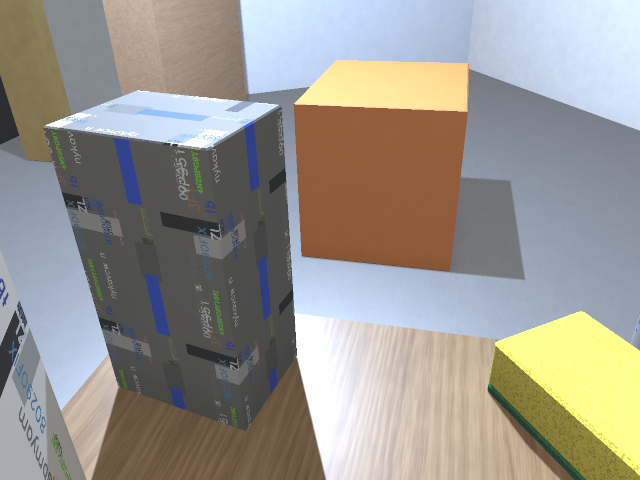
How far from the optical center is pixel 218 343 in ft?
0.91

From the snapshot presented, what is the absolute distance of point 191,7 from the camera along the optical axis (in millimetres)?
2245

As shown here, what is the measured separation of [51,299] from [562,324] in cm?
158.3

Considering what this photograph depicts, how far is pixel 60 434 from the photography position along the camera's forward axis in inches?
8.84

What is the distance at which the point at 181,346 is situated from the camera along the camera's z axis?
11.47 inches

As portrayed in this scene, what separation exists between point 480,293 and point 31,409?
4.861ft

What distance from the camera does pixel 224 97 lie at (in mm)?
2653

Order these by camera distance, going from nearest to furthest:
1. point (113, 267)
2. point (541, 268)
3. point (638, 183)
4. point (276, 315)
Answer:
point (113, 267) → point (276, 315) → point (541, 268) → point (638, 183)

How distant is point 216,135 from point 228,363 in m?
0.12

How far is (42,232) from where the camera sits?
195.3 centimetres

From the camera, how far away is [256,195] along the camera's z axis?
0.875 ft

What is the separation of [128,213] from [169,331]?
7.0 centimetres

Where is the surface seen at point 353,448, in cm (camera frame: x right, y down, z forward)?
(1.8, 11.3, 29.4)

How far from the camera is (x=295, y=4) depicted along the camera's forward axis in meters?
3.34

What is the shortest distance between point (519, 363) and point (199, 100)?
0.725 feet

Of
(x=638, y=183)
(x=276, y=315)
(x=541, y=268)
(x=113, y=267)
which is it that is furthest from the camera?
(x=638, y=183)

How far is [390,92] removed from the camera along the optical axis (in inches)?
61.98

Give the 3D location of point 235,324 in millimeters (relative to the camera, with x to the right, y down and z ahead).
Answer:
(-42, 42, 271)

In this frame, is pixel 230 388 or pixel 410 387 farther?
pixel 410 387

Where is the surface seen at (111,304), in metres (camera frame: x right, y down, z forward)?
(-0.115, 0.036, 0.299)

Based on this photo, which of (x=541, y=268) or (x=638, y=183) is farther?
(x=638, y=183)

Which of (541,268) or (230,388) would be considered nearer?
(230,388)

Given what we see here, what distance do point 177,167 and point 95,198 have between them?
0.06 meters
